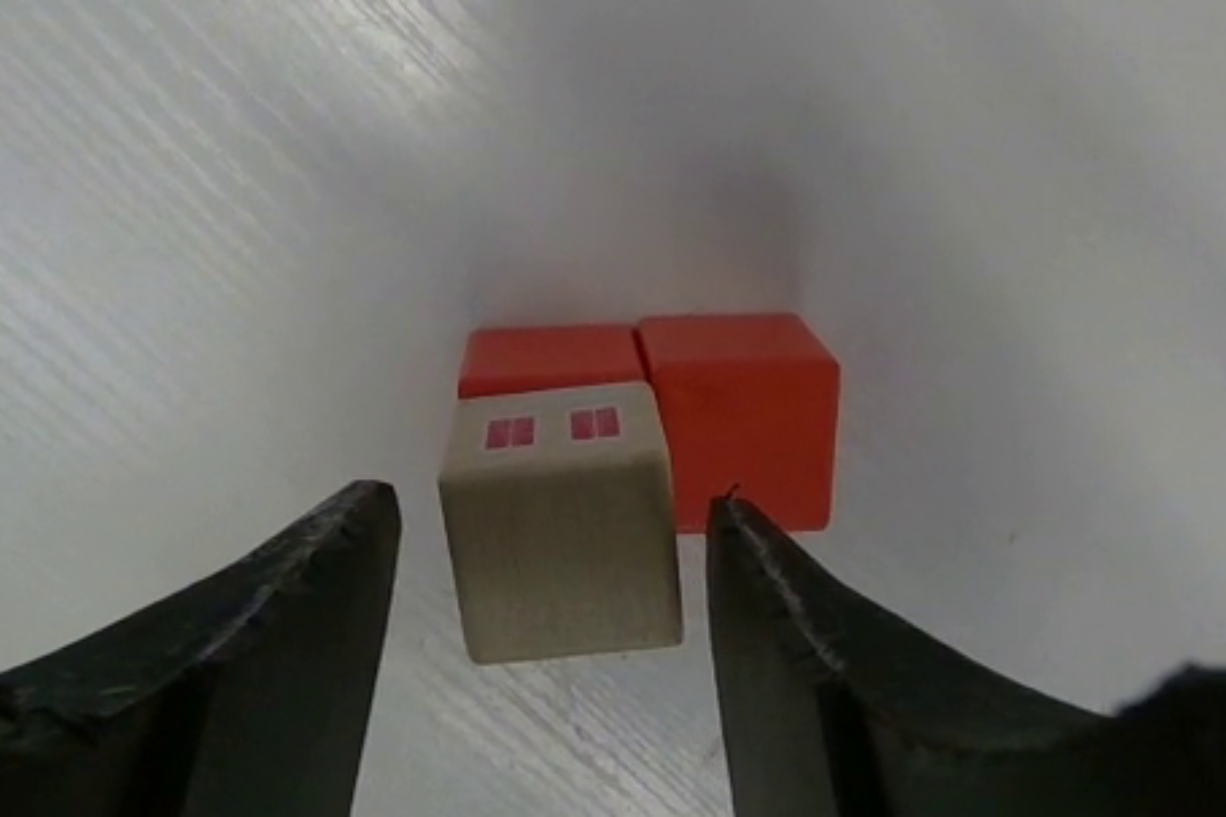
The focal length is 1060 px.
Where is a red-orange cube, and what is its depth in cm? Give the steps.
Location: (513, 359)
Edge pixels: (461, 365), (638, 347)
Span in pixels = sqrt((638 - 461)^2 + (365 - 347)^2) = 178 px
Physical span: about 2.9 cm
Depth = focal length * physical span / span in pixels = 1060 * 2.9 / 178 = 17.3 cm
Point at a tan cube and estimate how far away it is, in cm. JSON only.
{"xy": [553, 486], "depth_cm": 13.6}
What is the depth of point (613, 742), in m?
0.221
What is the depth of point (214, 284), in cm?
18.6
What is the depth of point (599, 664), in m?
0.215
